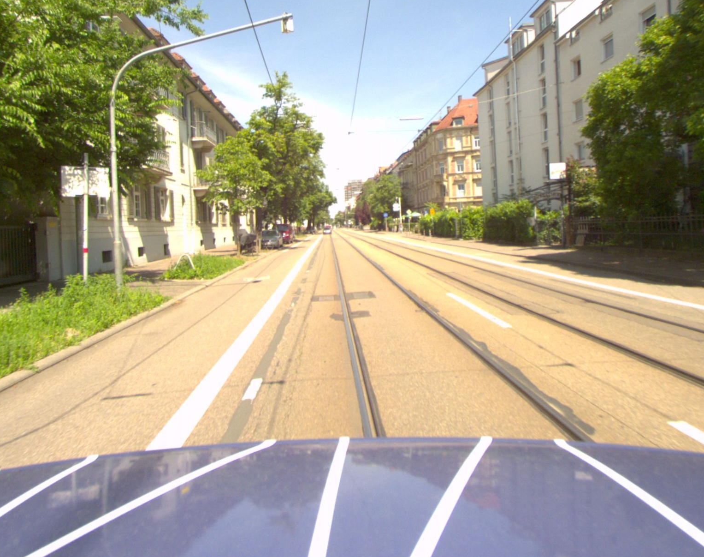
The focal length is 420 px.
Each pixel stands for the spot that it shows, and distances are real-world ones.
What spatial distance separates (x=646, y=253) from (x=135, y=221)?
2053 cm

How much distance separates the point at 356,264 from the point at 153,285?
752cm

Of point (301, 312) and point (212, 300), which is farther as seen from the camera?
point (212, 300)

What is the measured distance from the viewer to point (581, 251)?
17837 millimetres

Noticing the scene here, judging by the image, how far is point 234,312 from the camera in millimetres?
9070

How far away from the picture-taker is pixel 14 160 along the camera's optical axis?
908 cm

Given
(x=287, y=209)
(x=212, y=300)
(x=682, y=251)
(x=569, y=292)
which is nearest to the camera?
(x=569, y=292)

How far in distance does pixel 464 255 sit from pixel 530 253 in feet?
10.5

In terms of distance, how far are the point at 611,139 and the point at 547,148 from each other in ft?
66.1

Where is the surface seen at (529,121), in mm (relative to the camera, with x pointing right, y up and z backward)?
(14750, 13115, -33939)

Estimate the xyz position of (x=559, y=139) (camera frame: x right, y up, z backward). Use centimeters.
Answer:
(1516, 1021, -2998)

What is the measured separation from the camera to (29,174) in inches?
376

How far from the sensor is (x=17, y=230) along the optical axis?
13229 millimetres

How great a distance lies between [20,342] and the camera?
6024 mm

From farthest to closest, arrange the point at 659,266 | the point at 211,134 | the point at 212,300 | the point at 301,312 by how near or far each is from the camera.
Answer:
the point at 211,134 > the point at 659,266 > the point at 212,300 > the point at 301,312

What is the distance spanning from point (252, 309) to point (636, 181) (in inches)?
588

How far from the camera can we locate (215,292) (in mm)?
12117

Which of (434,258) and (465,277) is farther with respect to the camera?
(434,258)

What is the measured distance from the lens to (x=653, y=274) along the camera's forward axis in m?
11.5

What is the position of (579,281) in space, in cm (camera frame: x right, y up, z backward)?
(578, -4, -1087)

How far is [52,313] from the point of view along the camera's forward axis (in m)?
7.72

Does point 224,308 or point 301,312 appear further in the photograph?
point 224,308

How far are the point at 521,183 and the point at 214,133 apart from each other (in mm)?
25598
